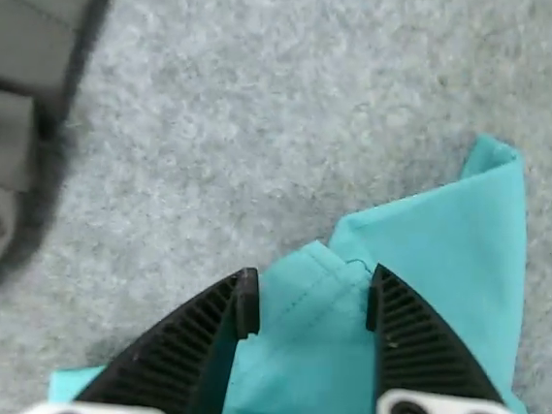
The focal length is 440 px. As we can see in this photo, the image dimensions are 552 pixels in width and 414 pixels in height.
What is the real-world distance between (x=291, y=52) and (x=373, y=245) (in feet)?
0.22

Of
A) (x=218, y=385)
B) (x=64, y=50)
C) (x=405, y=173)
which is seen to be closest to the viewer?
(x=218, y=385)

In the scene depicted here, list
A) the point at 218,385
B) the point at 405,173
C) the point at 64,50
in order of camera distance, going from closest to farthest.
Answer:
the point at 218,385 < the point at 64,50 < the point at 405,173

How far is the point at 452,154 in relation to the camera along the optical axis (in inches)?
6.02

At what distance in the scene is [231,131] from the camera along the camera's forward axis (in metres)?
0.14

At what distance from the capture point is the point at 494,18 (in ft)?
0.47

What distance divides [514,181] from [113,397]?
122 millimetres

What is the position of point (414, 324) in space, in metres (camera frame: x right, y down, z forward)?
(0.032, 0.027, 0.102)

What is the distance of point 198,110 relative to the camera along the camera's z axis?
137 mm

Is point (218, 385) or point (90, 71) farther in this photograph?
point (90, 71)

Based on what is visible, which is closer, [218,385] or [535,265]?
[218,385]

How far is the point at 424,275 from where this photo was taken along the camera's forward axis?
0.14 meters

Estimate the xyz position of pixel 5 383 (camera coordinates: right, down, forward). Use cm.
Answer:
(-9.2, 6.0, 15.1)

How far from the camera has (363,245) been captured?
0.14 m

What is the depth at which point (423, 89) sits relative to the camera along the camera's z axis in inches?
5.74

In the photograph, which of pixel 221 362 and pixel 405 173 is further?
pixel 405 173

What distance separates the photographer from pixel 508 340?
14.6 centimetres

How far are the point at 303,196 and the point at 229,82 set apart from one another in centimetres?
4.4

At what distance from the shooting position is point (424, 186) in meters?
0.15

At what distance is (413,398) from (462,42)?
0.12m

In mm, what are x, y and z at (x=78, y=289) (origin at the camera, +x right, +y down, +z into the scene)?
(-65, 27, 146)

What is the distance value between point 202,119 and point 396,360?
3.50 inches

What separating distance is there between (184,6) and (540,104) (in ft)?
0.40
